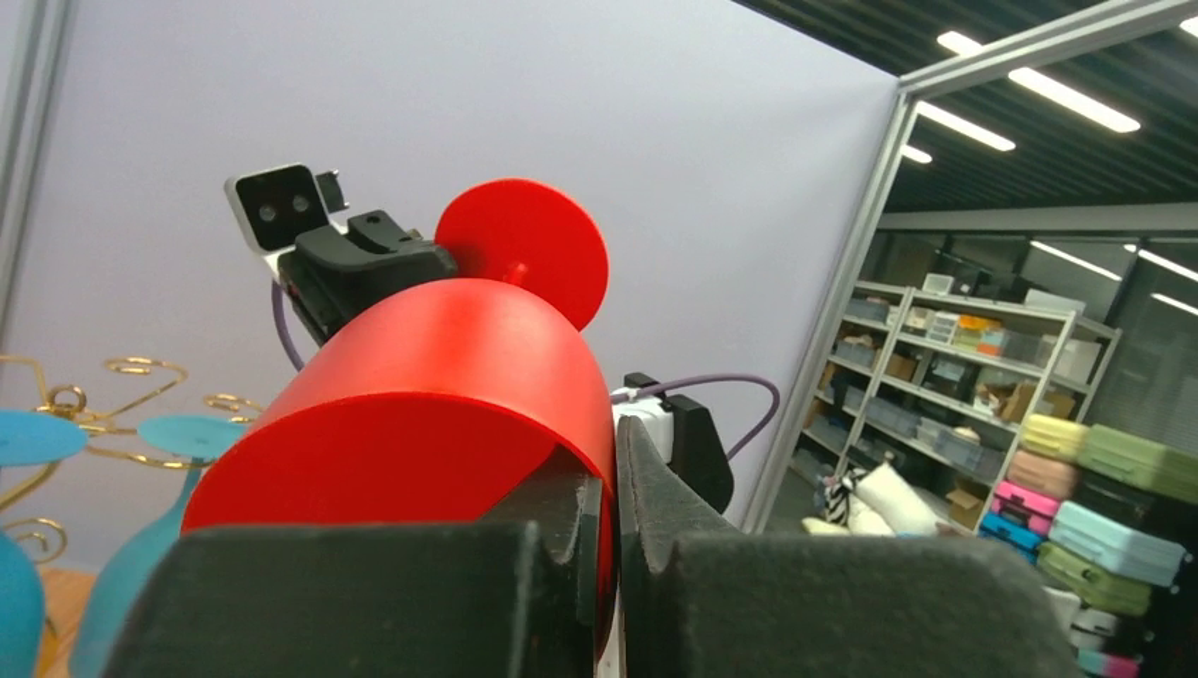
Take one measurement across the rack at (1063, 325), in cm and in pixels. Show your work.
Physical size ≈ 113.9 cm
Edges: (943, 465), (981, 300)
Apparent size = √((981 − 943)² + (465 − 300)²) = 169 px
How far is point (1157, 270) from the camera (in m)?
3.703
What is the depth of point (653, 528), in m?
0.077
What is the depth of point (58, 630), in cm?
63.1
